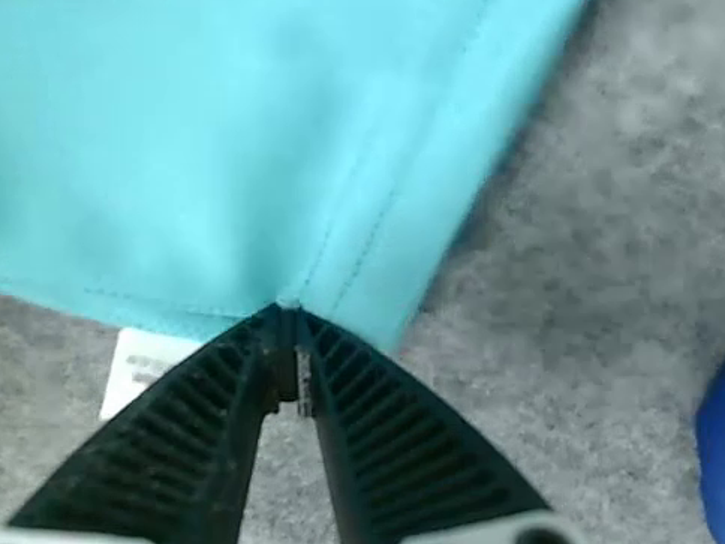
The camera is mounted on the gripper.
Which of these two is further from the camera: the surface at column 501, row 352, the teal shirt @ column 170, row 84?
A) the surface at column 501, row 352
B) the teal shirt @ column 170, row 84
A)
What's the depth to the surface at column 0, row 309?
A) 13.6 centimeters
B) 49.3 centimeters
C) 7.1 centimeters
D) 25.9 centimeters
A)
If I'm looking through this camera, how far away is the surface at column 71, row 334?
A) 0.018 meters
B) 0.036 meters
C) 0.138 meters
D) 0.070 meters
C)
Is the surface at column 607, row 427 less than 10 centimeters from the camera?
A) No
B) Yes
A)
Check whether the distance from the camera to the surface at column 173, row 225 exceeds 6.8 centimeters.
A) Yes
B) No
A)
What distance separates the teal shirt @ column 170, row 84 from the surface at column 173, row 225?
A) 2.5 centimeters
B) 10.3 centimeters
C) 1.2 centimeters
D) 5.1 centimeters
A)
